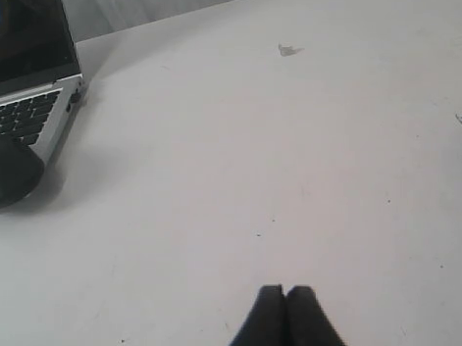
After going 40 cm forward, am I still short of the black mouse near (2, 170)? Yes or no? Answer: No.
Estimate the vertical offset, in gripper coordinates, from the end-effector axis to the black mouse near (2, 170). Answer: 5.6 cm down.
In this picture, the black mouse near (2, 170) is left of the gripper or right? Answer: Left.
